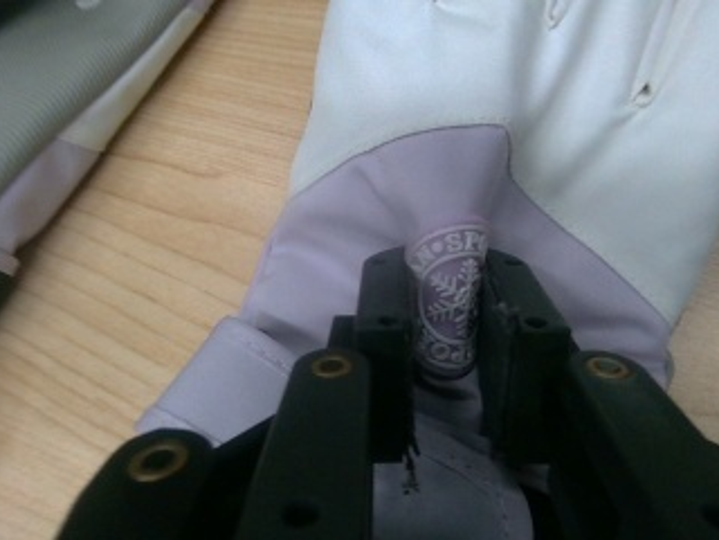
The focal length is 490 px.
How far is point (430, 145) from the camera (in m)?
0.09
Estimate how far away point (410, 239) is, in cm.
9.6
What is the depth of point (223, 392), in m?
0.09
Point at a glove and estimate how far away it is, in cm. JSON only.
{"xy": [531, 129], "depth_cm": 9.9}
